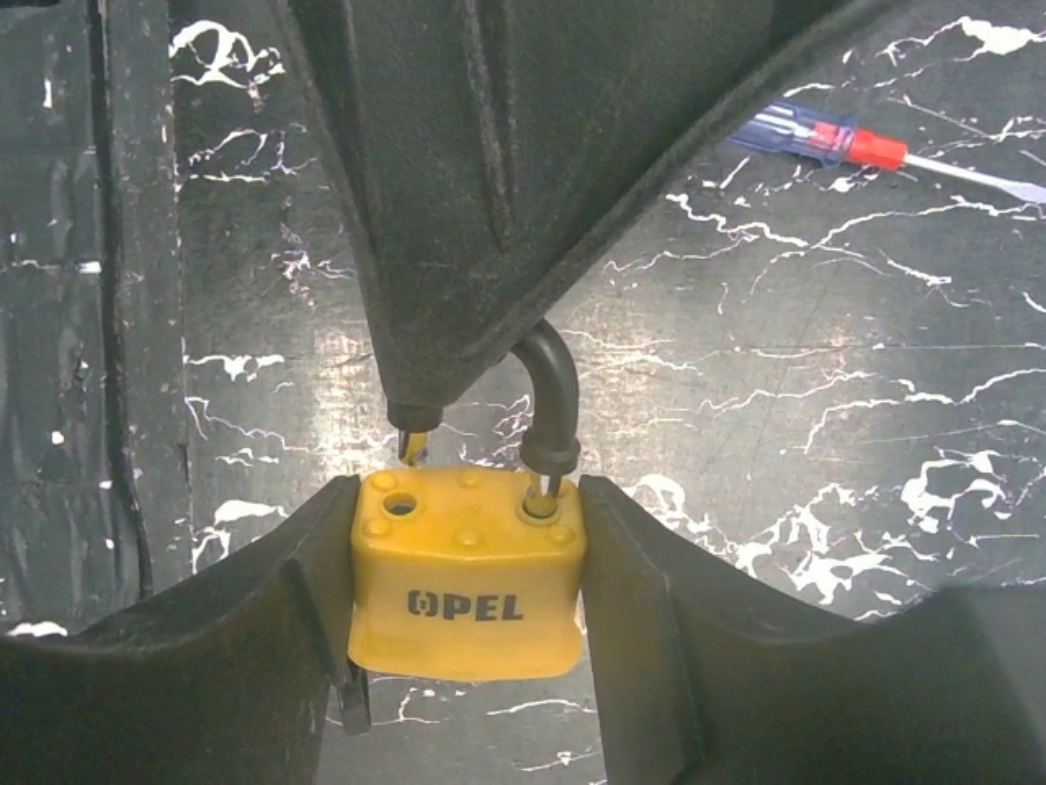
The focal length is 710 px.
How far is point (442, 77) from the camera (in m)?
0.091
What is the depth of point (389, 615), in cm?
13.4
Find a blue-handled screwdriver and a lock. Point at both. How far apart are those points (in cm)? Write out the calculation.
Blue-handled screwdriver: pixel (795, 130), depth ≈ 27.8 cm
Lock: pixel (468, 535), depth ≈ 12.9 cm
Offset in the image plane ≈ 18.2 cm
Depth offset = 27.8 − 12.9 = 14.9 cm
Total distance = √(offset in the image plane² + depth offset²) = √(18.2² + 14.9²) = 23.5 cm
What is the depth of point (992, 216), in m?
0.291
